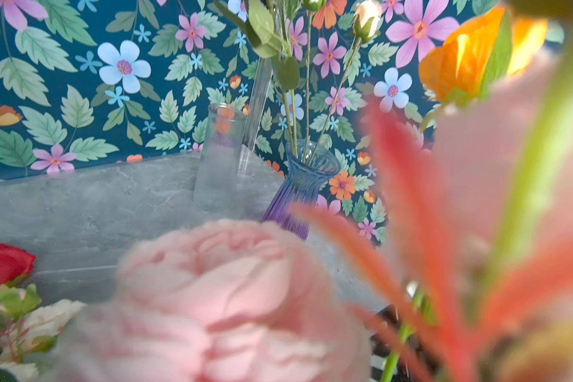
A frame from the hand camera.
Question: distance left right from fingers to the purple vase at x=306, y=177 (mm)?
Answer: 18 mm left.

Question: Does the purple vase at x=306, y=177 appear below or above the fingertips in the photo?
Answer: Above.

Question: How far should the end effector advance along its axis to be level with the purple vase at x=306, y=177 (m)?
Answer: About 0.300 m.

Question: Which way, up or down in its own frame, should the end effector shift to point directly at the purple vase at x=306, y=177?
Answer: Down.

